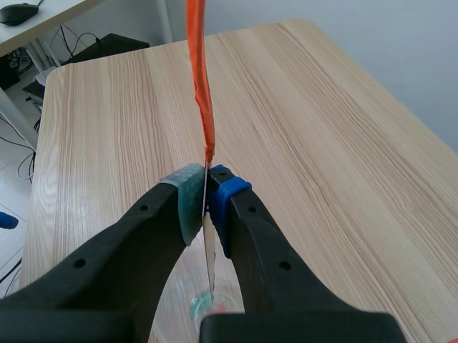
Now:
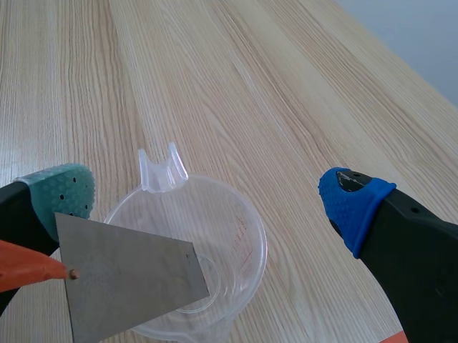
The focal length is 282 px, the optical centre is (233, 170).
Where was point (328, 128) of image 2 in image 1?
[334, 181]
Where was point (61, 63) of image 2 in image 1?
[115, 131]
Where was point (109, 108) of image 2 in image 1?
[152, 169]
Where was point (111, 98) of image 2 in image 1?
[154, 160]
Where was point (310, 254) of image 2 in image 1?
hidden
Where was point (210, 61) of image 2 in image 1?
[232, 122]
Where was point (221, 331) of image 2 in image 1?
out of view
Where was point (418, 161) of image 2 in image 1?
[416, 210]
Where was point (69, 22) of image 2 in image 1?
[119, 93]
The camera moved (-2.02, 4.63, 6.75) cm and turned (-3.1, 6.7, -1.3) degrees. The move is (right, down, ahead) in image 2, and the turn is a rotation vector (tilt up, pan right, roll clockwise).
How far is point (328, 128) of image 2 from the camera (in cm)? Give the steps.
In image 1: (334, 181)
Lens distortion: small
With the camera's turn undone = (334, 181) rotated by (3.1, -6.7, 1.3) degrees = (298, 167)
Shift in y = 167 − 128 = 39 px
Pixels from centre = 167 − 170 = -3 px
Depth = (focal length × move down − pixels from centre × move ahead) ÷ shift = (282 × 4.63 − (-3) × 6.75) ÷ 39 = (1305.66 − (-20.25)) ÷ 39 = 1325.91 ÷ 39 = 34.0 cm
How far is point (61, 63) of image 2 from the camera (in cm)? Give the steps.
In image 1: (115, 131)
Lens distortion: small
With the camera's turn undone = (115, 131) rotated by (3.1, -6.7, 1.3) degrees = (74, 109)
Shift in y = 109 − 63 = 46 px
Pixels from centre = 109 − 170 = -61 px
Depth = (focal length × move down − pixels from centre × move ahead) ÷ shift = (282 × 4.63 − (-61) × 6.75) ÷ 46 = (1305.66 − (-411.75)) ÷ 46 = 1717.41 ÷ 46 = 37.3 cm
